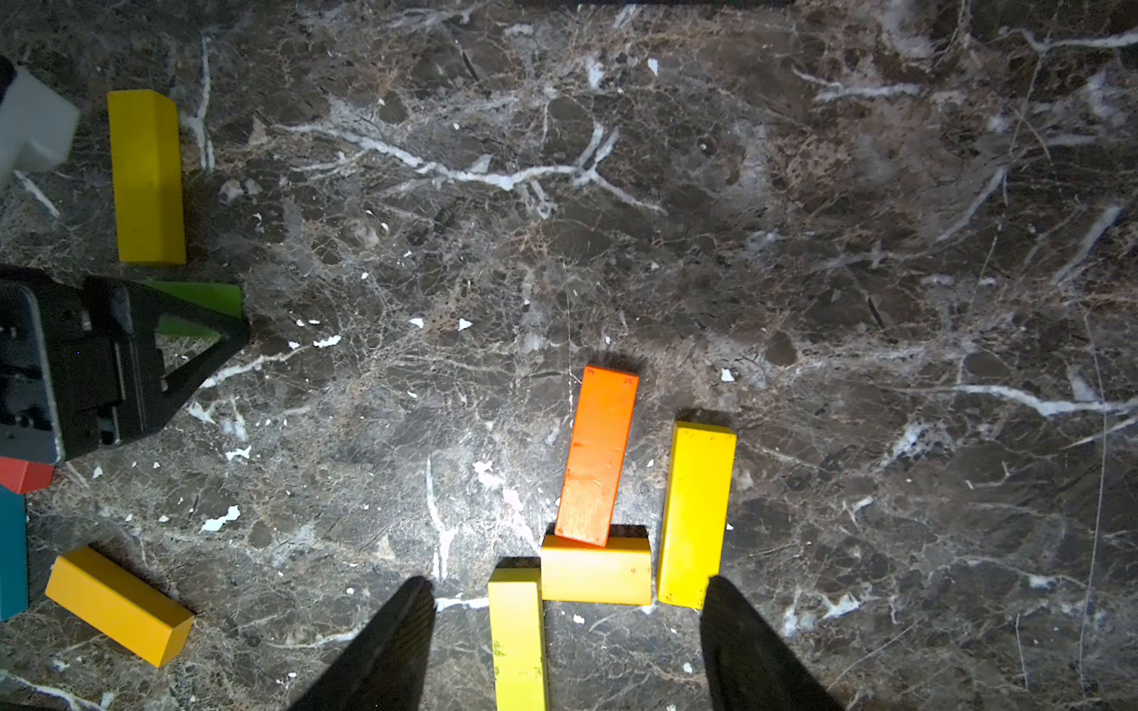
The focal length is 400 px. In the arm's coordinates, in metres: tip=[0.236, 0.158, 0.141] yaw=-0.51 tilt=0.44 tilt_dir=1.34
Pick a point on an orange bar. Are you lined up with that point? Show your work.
Orange bar: at (606, 401)
Where the gripper would land: (593, 454)
Gap right in the image ≈ 0.006 m
Gap up in the image ≈ 0.026 m
Image right, in the arm's axes = (cos(yaw), sin(yaw)) = (cos(-0.51), sin(-0.51)) = (0.873, -0.488)
Image up, in the arm's axes = (-sin(yaw), cos(yaw)) = (0.488, 0.873)
Move = gap right * image right + gap up * image up = 0.006 * (0.873, -0.488) + 0.026 * (0.488, 0.873) = (0.018, 0.020) m
Target = tip + move = (0.236, 0.158) + (0.018, 0.020) = (0.254, 0.178) m
Length of the move = sqrt(0.018^2 + 0.020^2) = 0.027 m
Lined up (within 0.02 m)? 0.027 >= 0.02, so no
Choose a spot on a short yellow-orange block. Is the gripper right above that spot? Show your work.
Short yellow-orange block: at (587, 573)
Where the gripper would land: (593, 454)
Gap right in the image ≈ -0.003 m
Gap up in the image ≈ -0.062 m
Image right, in the arm's axes = (cos(yaw), sin(yaw)) = (cos(-0.51), sin(-0.51)) = (0.873, -0.488)
Image up, in the arm's axes = (-sin(yaw), cos(yaw)) = (0.488, 0.873)
Move = gap right * image right + gap up * image up = -0.003 * (0.873, -0.488) + (-0.062) * (0.488, 0.873) = (-0.033, -0.053) m
Target = tip + move = (0.236, 0.158) + (-0.033, -0.053) = (0.203, 0.105) m
Length of the move = sqrt((-0.033)^2 + (-0.053)^2) = 0.062 m
Lined up (within 0.02 m)? 0.062 >= 0.02, so no
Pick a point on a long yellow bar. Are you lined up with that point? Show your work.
Long yellow bar: at (515, 583)
Where the gripper would land: (593, 454)
Gap right in the image ≈ -0.043 m
Gap up in the image ≈ -0.071 m
Image right, in the arm's axes = (cos(yaw), sin(yaw)) = (cos(-0.51), sin(-0.51)) = (0.873, -0.488)
Image up, in the arm's axes = (-sin(yaw), cos(yaw)) = (0.488, 0.873)
Move = gap right * image right + gap up * image up = -0.043 * (0.873, -0.488) + (-0.071) * (0.488, 0.873) = (-0.072, -0.041) m
Target = tip + move = (0.236, 0.158) + (-0.072, -0.041) = (0.164, 0.117) m
Length of the move = sqrt((-0.072)^2 + (-0.041)^2) = 0.083 m
Lined up (within 0.02 m)? 0.083 >= 0.02, so no
